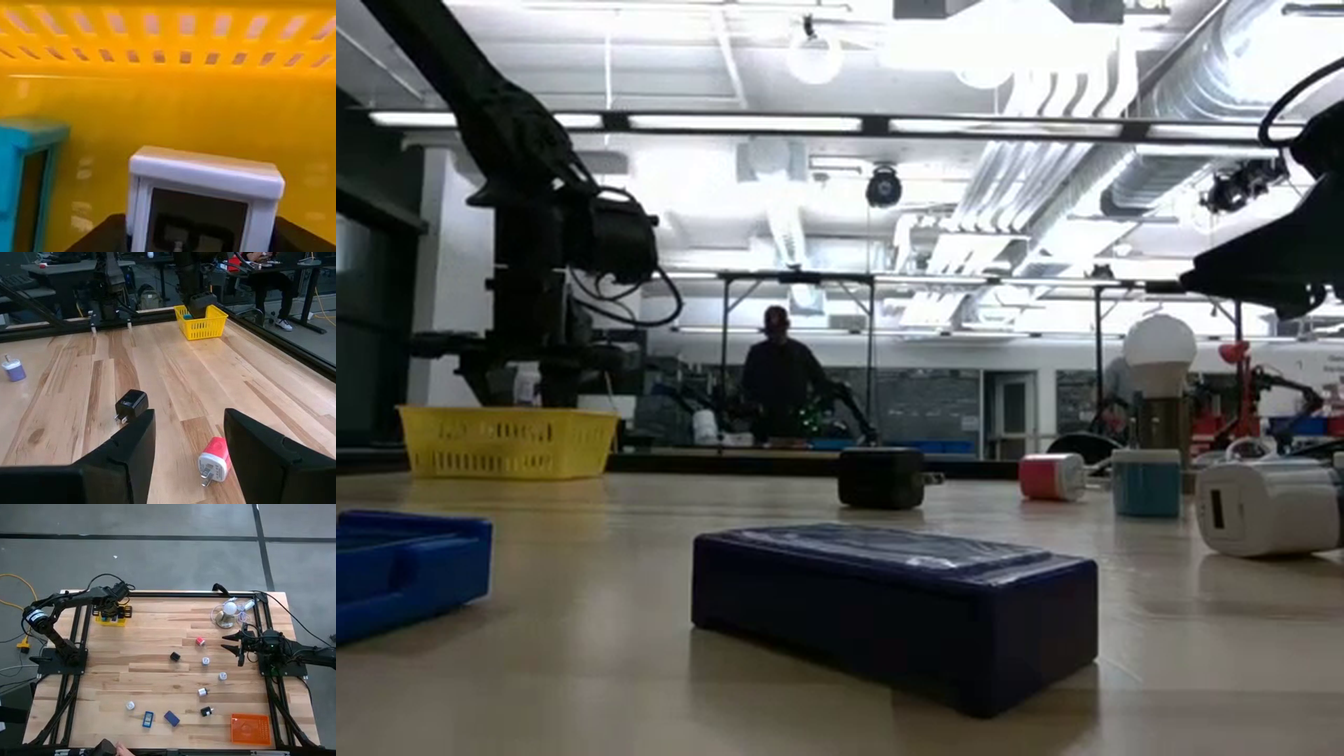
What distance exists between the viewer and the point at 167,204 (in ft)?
0.308

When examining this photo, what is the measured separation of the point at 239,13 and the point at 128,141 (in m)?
0.061

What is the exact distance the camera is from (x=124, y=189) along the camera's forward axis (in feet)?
0.420

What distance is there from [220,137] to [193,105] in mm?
13

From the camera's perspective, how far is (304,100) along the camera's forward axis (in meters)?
0.124

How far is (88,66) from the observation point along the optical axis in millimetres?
124

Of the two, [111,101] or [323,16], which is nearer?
[323,16]

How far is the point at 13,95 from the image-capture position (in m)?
0.128

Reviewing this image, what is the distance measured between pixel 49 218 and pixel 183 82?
0.059 metres

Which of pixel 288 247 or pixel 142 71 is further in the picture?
pixel 142 71

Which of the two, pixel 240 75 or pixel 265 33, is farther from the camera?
pixel 240 75

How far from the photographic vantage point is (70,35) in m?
0.096

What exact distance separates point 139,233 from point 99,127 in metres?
0.044

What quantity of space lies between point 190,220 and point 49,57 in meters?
0.061

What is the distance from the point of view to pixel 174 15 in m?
0.080

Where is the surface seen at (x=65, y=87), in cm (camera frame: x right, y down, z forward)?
(-3.1, -1.2, 12.8)

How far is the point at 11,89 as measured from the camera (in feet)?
0.421

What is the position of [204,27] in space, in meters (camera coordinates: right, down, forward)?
(0.007, -0.019, 0.087)

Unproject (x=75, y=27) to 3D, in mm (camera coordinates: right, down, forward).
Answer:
(-20, -20, 90)

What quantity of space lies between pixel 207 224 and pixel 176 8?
47mm

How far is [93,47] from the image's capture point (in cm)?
10.5
